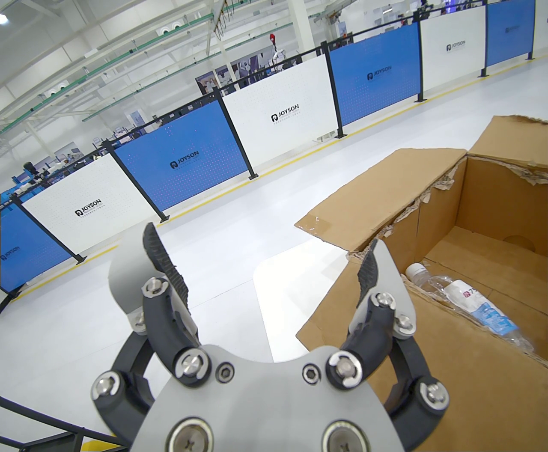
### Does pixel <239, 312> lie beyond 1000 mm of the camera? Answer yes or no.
yes

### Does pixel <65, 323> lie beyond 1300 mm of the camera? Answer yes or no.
yes

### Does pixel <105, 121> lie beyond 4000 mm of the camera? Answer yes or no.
yes

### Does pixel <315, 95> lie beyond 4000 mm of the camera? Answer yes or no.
no

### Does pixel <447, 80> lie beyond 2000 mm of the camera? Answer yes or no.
yes

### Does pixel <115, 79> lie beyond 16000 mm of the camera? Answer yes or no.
no

